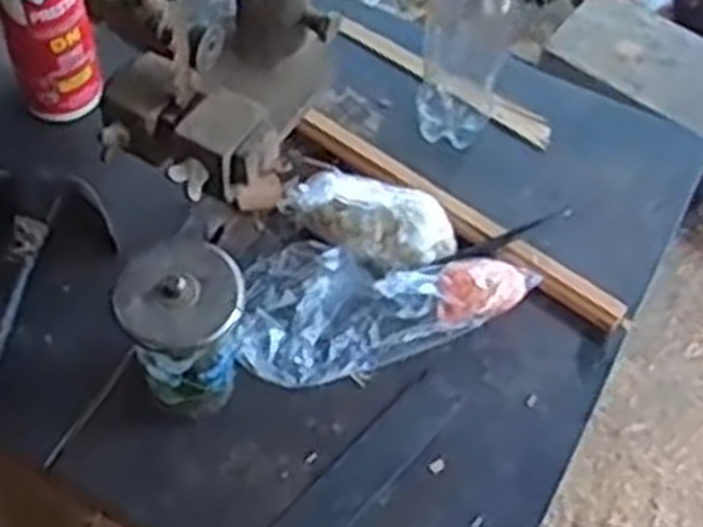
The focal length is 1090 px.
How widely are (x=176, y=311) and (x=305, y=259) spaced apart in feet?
0.51

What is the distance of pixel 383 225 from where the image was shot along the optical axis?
0.78 metres

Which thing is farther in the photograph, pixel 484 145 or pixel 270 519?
pixel 484 145

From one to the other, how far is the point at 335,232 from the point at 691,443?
1121 mm

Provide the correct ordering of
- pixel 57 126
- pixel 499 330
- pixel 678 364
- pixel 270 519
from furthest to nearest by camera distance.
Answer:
pixel 678 364 → pixel 57 126 → pixel 499 330 → pixel 270 519

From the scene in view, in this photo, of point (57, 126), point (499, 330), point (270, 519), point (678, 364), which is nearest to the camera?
point (270, 519)

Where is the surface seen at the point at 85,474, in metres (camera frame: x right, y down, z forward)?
(-0.176, 0.140, 0.719)

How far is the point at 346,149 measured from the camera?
0.86 meters

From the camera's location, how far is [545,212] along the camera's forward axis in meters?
0.85

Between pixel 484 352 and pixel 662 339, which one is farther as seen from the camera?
pixel 662 339

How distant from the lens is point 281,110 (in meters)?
0.76

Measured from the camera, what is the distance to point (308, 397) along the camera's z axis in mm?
752

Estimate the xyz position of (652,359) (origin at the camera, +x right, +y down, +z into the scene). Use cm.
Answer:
(49.1, 15.8, 181.4)

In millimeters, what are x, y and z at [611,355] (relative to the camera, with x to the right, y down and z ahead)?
(184, 65, 787)

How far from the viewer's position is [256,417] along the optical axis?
74.7 cm

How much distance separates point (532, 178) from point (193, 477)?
1.176ft

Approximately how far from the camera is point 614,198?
2.819 ft

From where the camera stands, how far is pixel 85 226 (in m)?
0.81

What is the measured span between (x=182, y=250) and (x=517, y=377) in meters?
0.25

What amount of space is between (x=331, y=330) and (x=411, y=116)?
209mm

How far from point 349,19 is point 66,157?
282mm

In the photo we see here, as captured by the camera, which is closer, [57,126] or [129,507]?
[129,507]

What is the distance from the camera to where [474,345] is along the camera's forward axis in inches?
30.70
